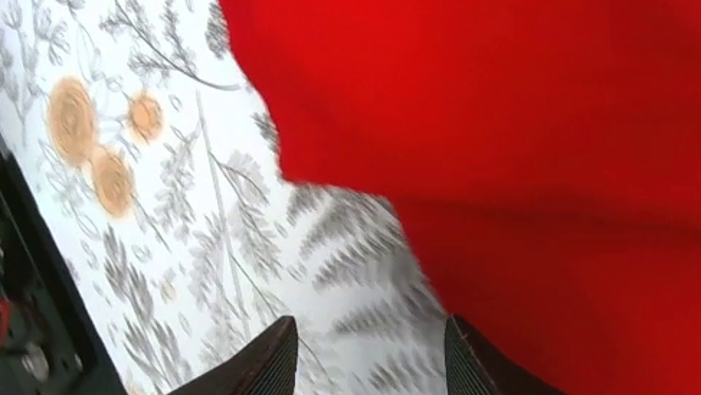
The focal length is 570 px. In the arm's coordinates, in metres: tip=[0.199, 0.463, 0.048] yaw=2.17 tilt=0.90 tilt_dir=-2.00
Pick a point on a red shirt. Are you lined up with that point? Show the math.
Red shirt: at (562, 92)
Spot straight below the gripper: (428, 306)
Error right in the image ≈ 0.043 m
Error up in the image ≈ 0.059 m
Image right, in the arm's axes = (cos(yaw), sin(yaw)) = (cos(2.17), sin(2.17)) = (-0.564, 0.826)
Image up, in the arm's axes = (-sin(yaw), cos(yaw)) = (-0.826, -0.564)
Move = error right × image right + error up × image up = 0.043 × (-0.564, 0.826) + 0.059 × (-0.826, -0.564) = (-0.073, 0.002) m
Goal = tip + move = (0.199, 0.463) + (-0.073, 0.002) = (0.126, 0.465) m
Distance to move = √((-0.073)² + 0.002²) = 0.073 m
Lined up (within 0.02 m)? 0.073 ≥ 0.02, so no
